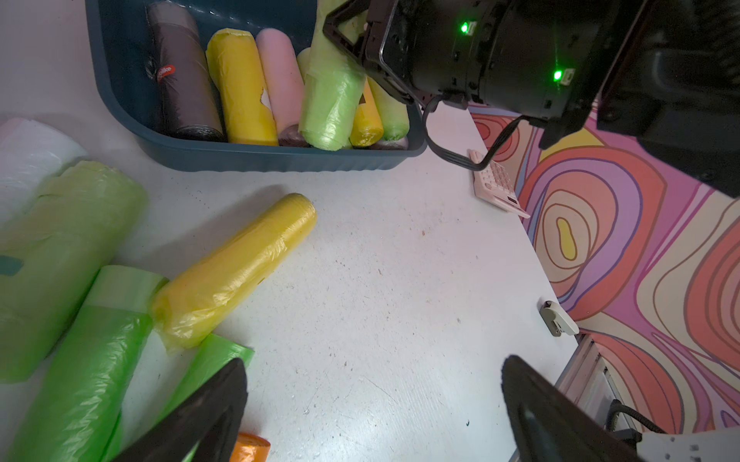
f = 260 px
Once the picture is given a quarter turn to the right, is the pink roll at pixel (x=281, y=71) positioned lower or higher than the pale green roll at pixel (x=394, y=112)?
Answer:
higher
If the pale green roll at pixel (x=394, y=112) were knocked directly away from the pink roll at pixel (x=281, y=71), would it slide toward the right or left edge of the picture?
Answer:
right
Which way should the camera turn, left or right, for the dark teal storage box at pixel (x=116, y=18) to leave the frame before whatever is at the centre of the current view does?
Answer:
right
